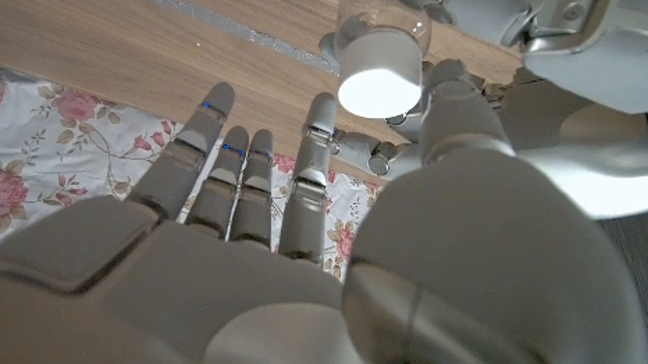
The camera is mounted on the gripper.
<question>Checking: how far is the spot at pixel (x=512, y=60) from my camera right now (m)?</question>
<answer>0.346 metres</answer>
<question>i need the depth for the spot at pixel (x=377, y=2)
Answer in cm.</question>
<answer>14.7 centimetres</answer>
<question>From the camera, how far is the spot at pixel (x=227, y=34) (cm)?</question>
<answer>32.3 centimetres</answer>
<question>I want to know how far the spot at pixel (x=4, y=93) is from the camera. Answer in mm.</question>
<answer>393 millimetres</answer>
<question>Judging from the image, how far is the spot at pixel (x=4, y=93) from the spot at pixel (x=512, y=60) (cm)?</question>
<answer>66.4 centimetres</answer>
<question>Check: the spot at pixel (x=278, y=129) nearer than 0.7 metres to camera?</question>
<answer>Yes</answer>
